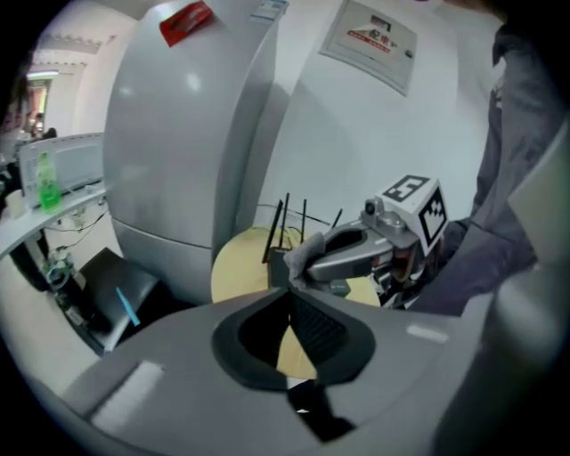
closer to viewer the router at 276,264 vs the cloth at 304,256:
The cloth
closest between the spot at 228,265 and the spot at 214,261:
The spot at 228,265
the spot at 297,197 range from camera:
65.3 cm
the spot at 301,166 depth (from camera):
59.0 cm
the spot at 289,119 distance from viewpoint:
50.5 cm
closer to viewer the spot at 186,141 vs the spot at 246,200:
The spot at 186,141
